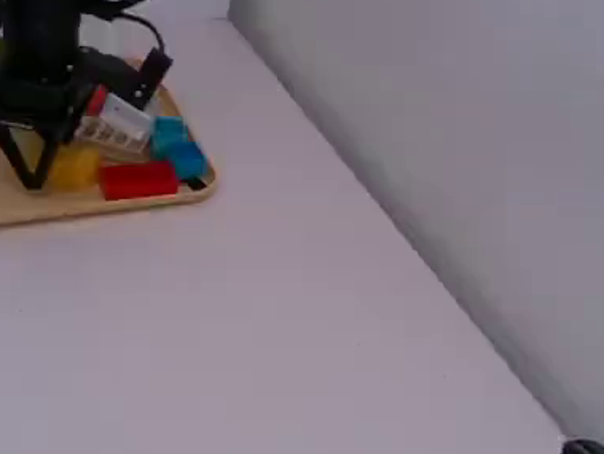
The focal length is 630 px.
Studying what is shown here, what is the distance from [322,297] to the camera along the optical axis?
517 millimetres

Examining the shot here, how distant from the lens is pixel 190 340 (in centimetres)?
45.0

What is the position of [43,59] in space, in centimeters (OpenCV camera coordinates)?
(-19.6, -12.7, 46.5)

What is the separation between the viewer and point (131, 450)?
37.5cm

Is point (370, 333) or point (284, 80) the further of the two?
point (284, 80)

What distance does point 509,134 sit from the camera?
1.684 feet

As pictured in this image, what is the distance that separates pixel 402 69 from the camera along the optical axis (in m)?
0.617

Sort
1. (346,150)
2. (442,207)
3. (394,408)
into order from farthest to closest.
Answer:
(346,150), (442,207), (394,408)

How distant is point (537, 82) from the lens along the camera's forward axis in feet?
1.589

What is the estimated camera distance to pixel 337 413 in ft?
1.417

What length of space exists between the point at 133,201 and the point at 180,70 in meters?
0.280

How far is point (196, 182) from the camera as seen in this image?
0.583m

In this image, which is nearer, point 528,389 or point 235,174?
point 528,389

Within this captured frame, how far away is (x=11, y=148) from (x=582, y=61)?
1.420ft

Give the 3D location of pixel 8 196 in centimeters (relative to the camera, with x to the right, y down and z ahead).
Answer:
(-25.2, -2.6, 52.0)

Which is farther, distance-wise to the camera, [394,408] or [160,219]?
[160,219]

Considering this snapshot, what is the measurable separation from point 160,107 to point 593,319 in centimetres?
47.0

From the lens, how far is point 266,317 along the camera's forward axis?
48.4 centimetres

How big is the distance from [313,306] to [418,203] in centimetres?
17.4

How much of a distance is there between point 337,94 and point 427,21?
161 millimetres

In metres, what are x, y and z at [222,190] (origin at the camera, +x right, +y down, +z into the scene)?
(-0.077, -0.035, 0.596)

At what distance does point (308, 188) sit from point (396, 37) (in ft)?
0.551

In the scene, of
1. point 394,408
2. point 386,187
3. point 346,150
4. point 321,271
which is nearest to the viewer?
point 394,408
